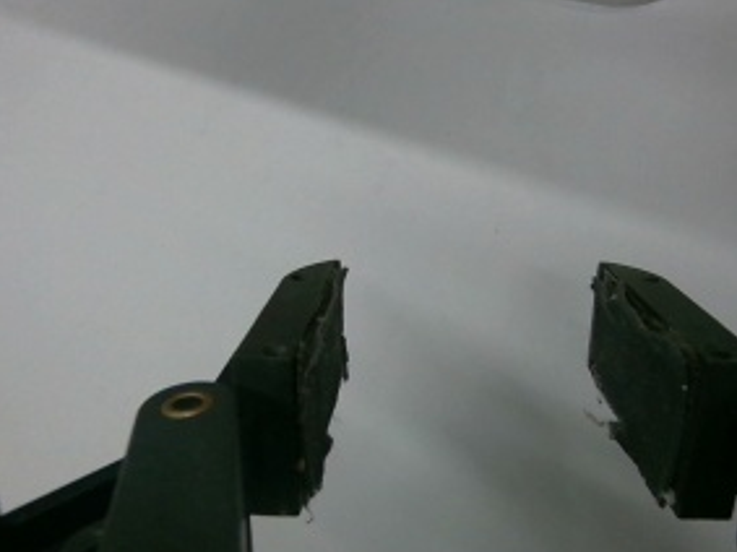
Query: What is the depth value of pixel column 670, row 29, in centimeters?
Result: approximately 16.6 cm
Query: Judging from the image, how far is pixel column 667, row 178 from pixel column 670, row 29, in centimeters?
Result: approximately 5.8 cm
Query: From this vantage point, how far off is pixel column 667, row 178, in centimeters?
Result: approximately 14.3 cm
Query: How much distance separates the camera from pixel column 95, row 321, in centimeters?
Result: approximately 16.2 cm
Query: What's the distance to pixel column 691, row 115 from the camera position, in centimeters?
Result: approximately 15.0 cm
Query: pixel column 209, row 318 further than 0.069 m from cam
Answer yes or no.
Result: yes
